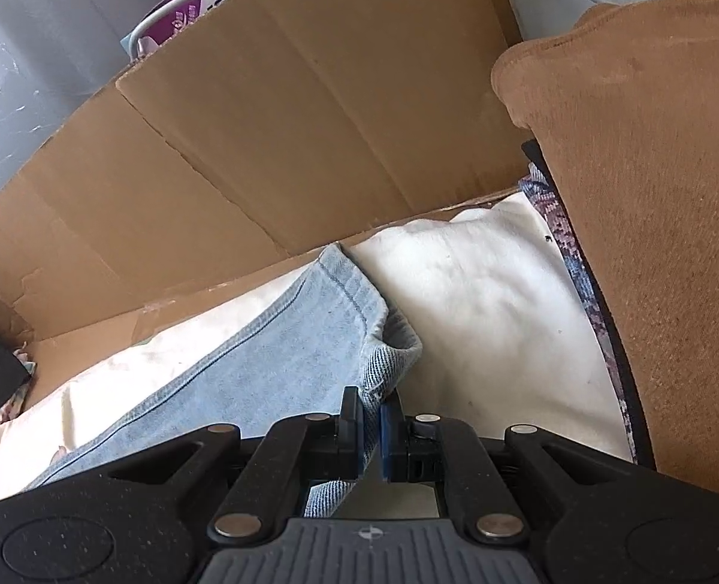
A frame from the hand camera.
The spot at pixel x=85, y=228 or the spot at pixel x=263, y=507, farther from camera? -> the spot at pixel x=85, y=228
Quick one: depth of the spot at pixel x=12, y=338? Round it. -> 0.61 m
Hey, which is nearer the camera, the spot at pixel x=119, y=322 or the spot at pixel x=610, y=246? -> the spot at pixel x=610, y=246
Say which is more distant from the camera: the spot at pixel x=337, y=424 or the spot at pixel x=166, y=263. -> the spot at pixel x=166, y=263
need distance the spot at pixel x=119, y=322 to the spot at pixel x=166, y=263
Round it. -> 0.14 m
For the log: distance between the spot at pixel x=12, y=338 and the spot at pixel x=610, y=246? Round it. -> 0.85 m
